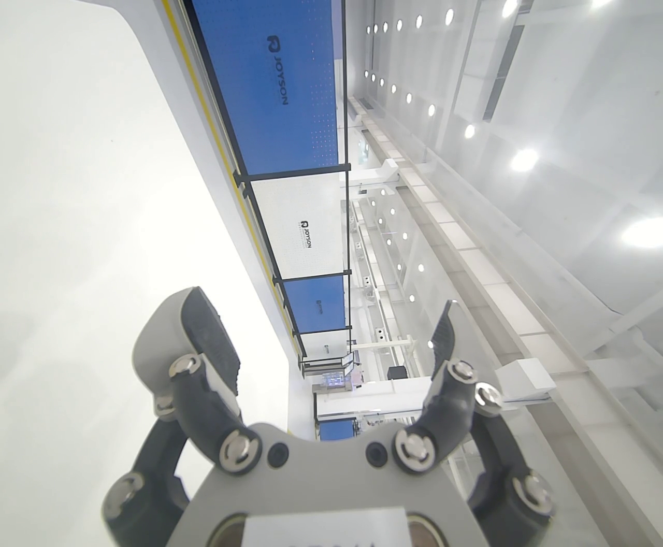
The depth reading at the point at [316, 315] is 3.31 m.
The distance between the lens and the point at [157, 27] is 1.22 m.
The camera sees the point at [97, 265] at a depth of 0.22 m.
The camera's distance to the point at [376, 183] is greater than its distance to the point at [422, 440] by 5.21 m.
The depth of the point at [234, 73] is 1.72 m.
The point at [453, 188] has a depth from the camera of 4.01 m.
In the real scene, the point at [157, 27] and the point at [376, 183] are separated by 4.63 m, point to point.
